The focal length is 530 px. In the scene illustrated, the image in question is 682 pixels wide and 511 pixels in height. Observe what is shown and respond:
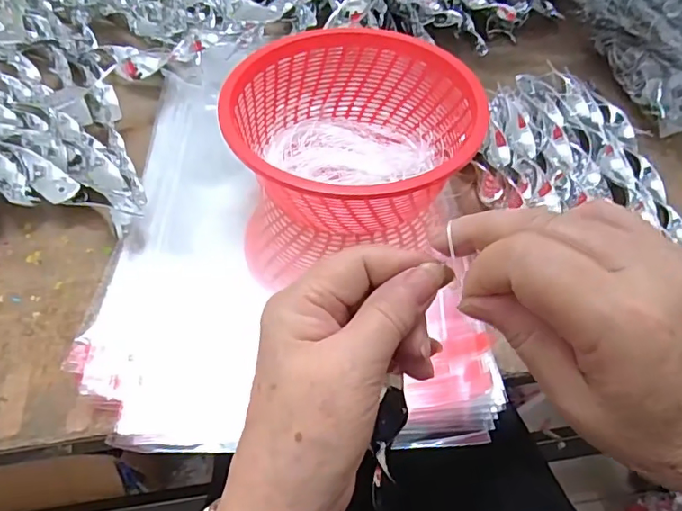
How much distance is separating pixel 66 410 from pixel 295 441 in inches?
7.84

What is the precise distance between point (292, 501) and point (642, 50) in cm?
51.4

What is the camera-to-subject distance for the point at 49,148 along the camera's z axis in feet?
1.436

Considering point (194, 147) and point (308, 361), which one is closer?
point (308, 361)

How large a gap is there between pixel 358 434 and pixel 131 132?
0.394 metres

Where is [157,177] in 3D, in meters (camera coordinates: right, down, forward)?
(-0.147, -0.062, 0.423)

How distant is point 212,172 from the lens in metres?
0.435

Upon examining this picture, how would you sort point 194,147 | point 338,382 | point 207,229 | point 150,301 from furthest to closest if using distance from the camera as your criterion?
point 194,147, point 207,229, point 150,301, point 338,382

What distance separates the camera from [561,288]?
0.175 m

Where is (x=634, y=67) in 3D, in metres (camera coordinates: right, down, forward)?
(0.278, -0.179, 0.501)

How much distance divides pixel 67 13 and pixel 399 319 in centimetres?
55.5

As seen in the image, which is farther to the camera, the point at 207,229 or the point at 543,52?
the point at 543,52

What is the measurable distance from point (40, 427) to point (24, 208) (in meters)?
0.189

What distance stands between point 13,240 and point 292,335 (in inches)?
11.91

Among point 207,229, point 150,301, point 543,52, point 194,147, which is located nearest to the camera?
point 150,301

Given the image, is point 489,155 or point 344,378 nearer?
point 344,378

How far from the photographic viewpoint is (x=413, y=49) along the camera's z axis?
417 millimetres

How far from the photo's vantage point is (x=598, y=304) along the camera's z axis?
0.170 meters

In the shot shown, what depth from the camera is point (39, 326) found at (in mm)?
354

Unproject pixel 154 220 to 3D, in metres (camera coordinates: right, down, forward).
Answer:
(-0.140, -0.026, 0.397)

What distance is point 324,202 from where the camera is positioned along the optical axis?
340 millimetres

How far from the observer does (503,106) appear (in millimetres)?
457

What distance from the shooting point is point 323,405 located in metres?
0.193
